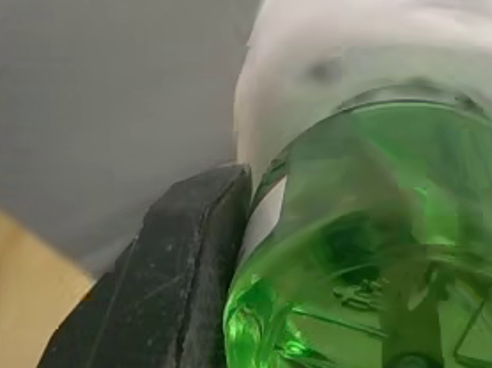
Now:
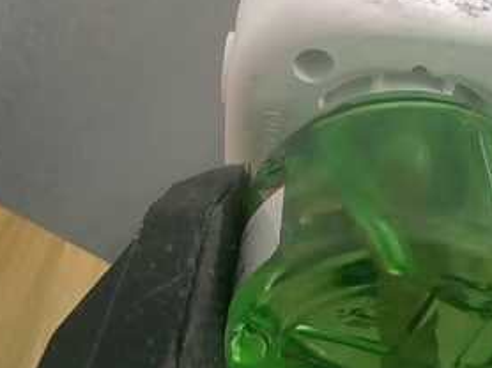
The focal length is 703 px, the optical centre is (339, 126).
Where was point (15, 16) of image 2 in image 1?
out of view
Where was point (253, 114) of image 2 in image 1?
moved
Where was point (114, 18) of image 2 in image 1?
[107, 15]
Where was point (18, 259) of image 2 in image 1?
out of view
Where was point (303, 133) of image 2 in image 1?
moved
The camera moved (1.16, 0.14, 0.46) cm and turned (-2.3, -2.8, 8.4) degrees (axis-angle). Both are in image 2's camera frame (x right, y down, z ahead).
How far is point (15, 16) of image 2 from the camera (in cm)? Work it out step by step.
In image 1: out of view, so can't triangulate
Depth by eye ≈ 61.8 cm
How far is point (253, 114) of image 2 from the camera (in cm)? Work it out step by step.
In image 1: it moved, so can't triangulate
Depth by eye ≈ 9.9 cm
